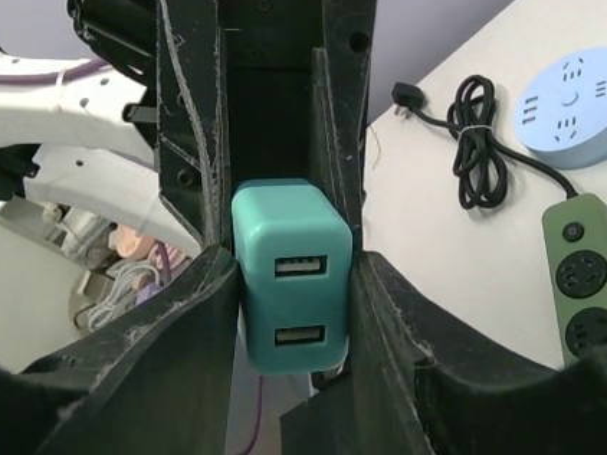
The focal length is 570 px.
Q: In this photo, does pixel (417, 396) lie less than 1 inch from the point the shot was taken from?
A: No
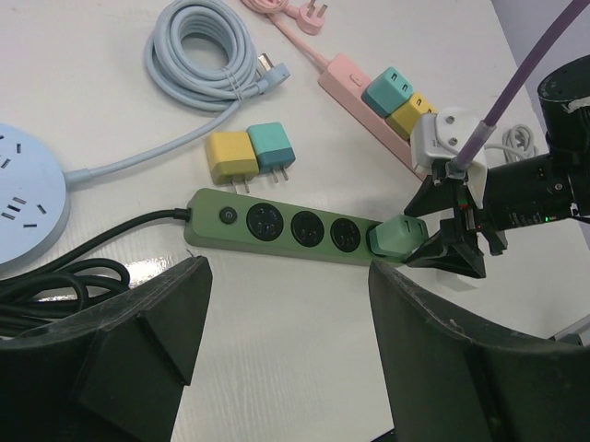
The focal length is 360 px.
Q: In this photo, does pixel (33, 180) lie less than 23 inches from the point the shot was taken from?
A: Yes
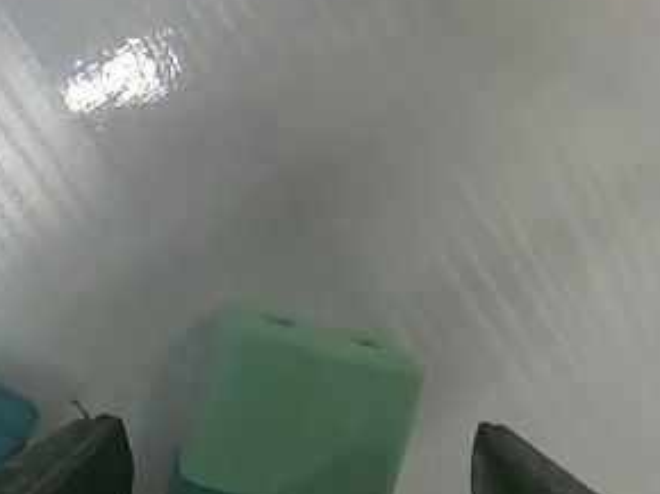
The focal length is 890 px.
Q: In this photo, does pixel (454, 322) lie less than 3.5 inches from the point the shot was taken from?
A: No
